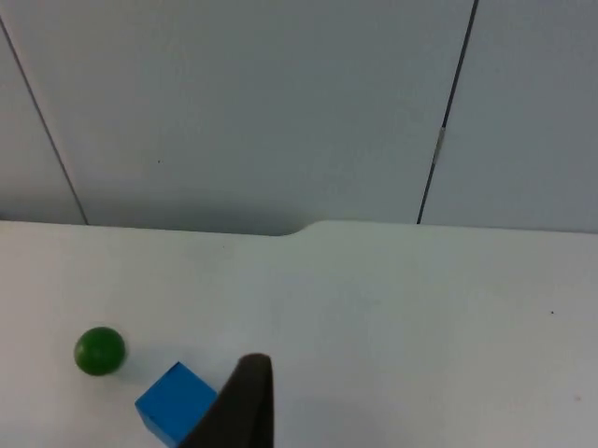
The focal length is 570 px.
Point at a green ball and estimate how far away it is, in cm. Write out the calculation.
Pixel: (99, 350)
Edge pixels: (99, 327), (99, 375)
Span in pixels = 375 - 327 = 48 px
True span ≈ 4.4 cm
Distance from the camera = focal length * true span / span in pixels = 570 * 4.4 / 48 = 52.2 cm
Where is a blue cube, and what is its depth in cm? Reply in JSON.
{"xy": [177, 403], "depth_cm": 47.0}
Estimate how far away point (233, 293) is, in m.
0.611
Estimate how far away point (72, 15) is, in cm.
48.2
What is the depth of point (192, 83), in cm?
53.2
